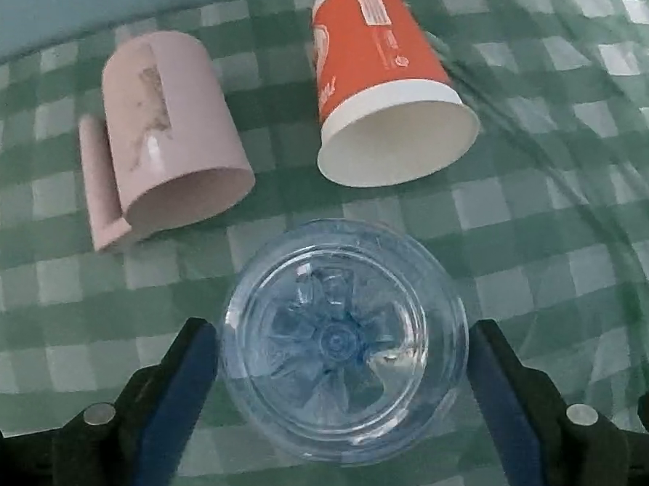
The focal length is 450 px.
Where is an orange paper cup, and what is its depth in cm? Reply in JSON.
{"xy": [363, 70], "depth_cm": 21.2}
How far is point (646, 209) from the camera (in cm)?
27.9
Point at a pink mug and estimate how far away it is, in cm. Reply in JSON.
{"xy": [168, 162], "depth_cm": 19.7}
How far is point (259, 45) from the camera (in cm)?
29.6
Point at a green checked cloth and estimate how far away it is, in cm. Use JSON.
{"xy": [605, 218], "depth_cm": 27.6}
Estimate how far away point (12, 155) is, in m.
0.268
